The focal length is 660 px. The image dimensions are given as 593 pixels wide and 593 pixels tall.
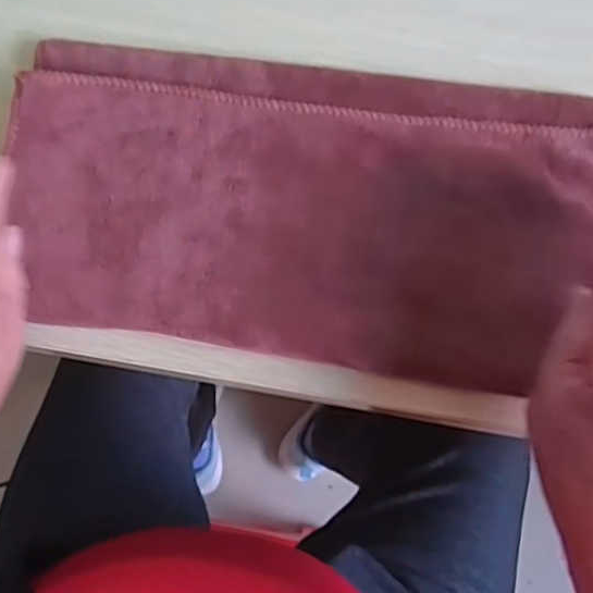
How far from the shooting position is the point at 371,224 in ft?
1.151

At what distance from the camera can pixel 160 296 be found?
335 mm

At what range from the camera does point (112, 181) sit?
0.359m

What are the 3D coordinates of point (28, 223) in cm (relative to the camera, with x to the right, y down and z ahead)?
(-14.4, -3.9, 34.6)

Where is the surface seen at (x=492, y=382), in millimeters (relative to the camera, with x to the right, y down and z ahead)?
(92, 41, 327)

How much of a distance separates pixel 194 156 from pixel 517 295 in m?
0.181

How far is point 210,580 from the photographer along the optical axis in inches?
12.18

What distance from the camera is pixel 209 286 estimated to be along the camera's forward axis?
1.115 ft

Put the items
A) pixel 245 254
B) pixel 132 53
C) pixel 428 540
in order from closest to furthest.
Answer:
1. pixel 245 254
2. pixel 132 53
3. pixel 428 540

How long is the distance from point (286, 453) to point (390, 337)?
29.54 inches

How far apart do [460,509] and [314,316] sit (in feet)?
1.008

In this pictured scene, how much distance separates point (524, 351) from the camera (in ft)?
1.062

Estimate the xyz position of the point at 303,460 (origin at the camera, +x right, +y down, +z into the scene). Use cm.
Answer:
(0.9, 24.9, 100.5)

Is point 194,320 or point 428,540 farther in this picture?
point 428,540

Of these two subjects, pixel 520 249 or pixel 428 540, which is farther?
pixel 428 540

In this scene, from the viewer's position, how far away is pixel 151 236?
13.75 inches

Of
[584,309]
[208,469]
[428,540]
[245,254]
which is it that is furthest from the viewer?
[208,469]

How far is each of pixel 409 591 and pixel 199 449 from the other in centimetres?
49.2

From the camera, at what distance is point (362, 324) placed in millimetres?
342

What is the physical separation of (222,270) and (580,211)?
0.186 m

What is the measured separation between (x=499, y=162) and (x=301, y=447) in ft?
2.342

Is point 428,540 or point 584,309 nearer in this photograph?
point 584,309

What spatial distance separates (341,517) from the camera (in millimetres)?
605
